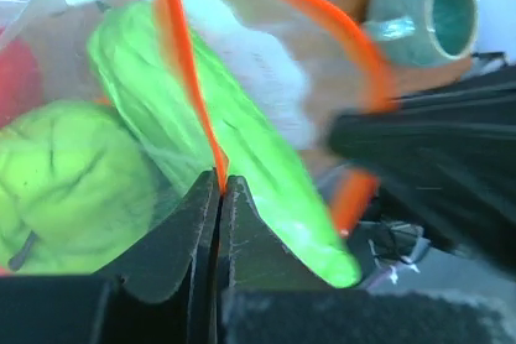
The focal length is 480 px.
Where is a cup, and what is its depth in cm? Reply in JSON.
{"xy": [422, 14], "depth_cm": 46.3}
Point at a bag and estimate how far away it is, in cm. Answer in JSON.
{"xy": [73, 162], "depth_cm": 18.6}
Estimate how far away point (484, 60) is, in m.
0.692
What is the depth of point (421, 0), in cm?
46.4
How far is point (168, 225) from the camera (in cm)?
9.9
